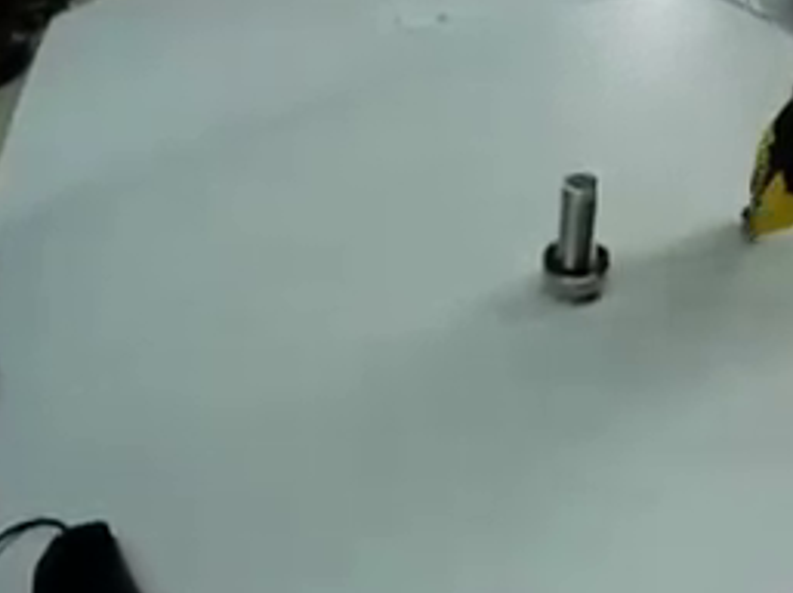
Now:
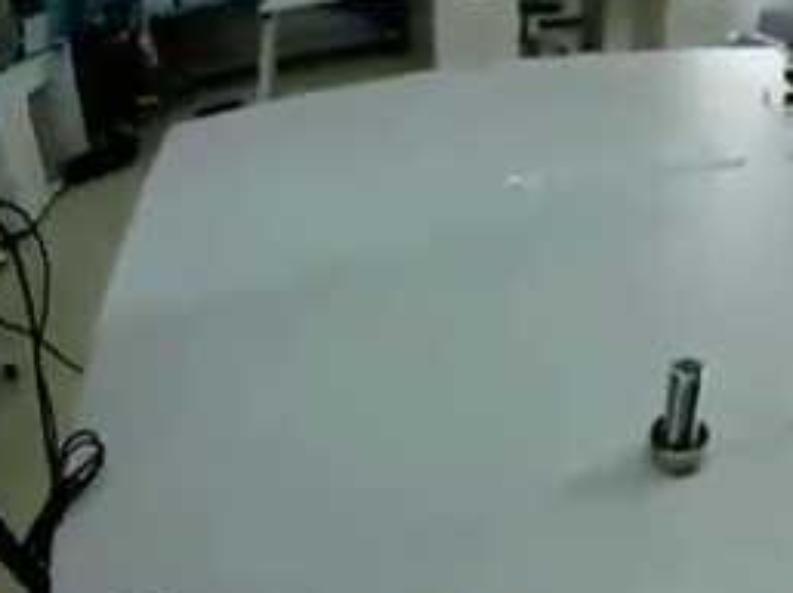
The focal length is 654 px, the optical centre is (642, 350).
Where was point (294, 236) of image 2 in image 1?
[174, 102]
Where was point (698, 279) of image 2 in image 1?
[596, 103]
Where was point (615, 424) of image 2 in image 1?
[507, 253]
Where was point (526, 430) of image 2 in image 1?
[413, 268]
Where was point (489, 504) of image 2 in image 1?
[376, 351]
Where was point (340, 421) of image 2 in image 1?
[221, 282]
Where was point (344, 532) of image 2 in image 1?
[228, 400]
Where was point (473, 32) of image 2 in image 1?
out of view
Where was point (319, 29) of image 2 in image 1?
out of view
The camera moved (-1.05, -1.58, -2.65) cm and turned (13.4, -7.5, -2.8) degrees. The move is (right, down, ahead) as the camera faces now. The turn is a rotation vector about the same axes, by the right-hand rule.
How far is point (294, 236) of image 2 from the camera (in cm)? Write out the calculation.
Same point in image 1: (174, 102)
Lens distortion: too large to triangulate
Depth ≈ 57.1 cm
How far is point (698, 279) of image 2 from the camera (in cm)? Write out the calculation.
Same point in image 1: (596, 103)
Lens distortion: too large to triangulate
Depth ≈ 54.7 cm
